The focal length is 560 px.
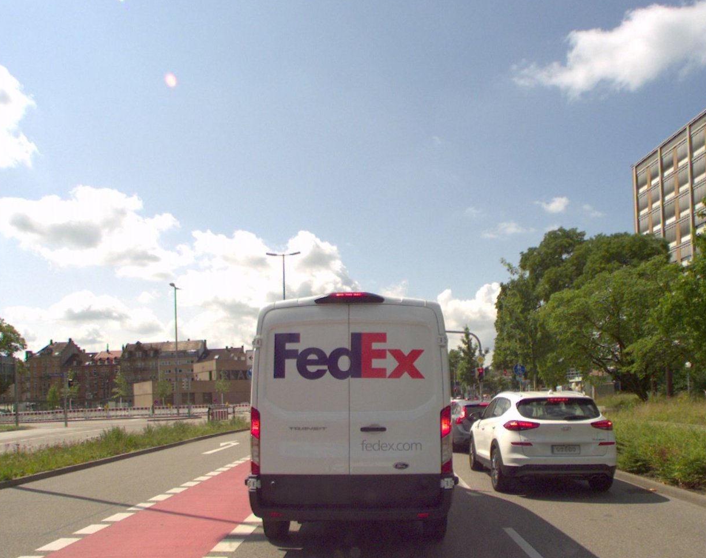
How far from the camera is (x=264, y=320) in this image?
5.53 m

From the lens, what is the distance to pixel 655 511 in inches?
269

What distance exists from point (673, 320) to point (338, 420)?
1590cm

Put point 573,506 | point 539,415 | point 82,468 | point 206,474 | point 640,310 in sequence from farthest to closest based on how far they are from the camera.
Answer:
point 640,310, point 82,468, point 206,474, point 539,415, point 573,506

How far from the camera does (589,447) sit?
8.13m

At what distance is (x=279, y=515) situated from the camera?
490 cm

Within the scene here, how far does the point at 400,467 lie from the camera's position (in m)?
4.99

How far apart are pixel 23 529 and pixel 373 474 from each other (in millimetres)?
4539

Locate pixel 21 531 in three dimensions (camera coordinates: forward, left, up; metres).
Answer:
(6.15, 3.90, -2.90)

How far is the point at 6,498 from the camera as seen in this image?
27.5ft

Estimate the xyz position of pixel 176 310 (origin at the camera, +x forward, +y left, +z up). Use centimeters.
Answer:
(5407, 1688, -314)

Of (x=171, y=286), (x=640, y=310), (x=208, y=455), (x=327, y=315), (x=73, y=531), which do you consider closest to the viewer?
(x=327, y=315)

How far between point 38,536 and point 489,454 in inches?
275

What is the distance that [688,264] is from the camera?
1895 cm

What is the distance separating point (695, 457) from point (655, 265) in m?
25.7

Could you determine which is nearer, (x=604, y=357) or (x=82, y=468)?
(x=82, y=468)

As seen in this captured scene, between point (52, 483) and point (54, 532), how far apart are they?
15.0 ft

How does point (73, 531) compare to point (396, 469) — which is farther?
point (73, 531)

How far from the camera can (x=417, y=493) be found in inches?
192

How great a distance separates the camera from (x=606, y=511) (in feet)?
22.7

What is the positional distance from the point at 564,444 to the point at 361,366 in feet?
14.9

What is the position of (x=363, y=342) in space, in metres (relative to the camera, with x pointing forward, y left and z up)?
(5.38, -0.11, -0.62)
